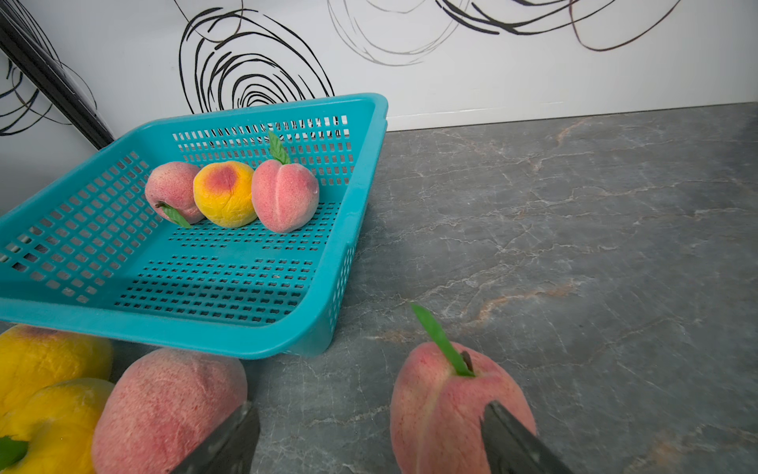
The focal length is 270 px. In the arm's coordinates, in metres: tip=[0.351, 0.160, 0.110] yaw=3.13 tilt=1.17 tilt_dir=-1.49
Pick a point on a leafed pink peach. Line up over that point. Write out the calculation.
Leafed pink peach: pixel (443, 409)
Spot straight below the gripper: (396, 414)
Error right in the picture ≈ 0.024 m
Error up in the picture ≈ -0.001 m
Picture right, in the arm's axes = (cos(yaw), sin(yaw)) = (cos(3.13), sin(3.13)) = (-1.000, 0.012)
Picture up, in the arm's axes = (-sin(yaw), cos(yaw)) = (-0.012, -1.000)
Move = error right × picture right + error up × picture up = 0.024 × (-1.000, 0.012) + (-0.001) × (-0.012, -1.000) = (-0.024, 0.001) m
New position = tip + move = (0.351, 0.160) + (-0.024, 0.001) = (0.327, 0.161) m
Distance to move = √((-0.024)² + 0.001²) = 0.024 m
Lined up before moving (within 0.02 m)? 0.024 ≥ 0.02, so no
